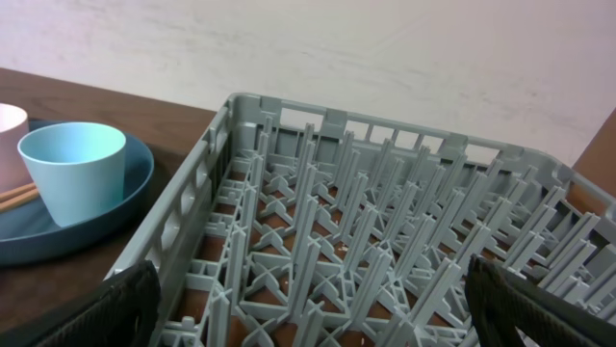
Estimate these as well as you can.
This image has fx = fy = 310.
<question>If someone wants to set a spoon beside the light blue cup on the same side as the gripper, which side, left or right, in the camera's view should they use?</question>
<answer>Right.</answer>
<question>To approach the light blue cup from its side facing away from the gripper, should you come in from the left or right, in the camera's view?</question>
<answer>Left.</answer>
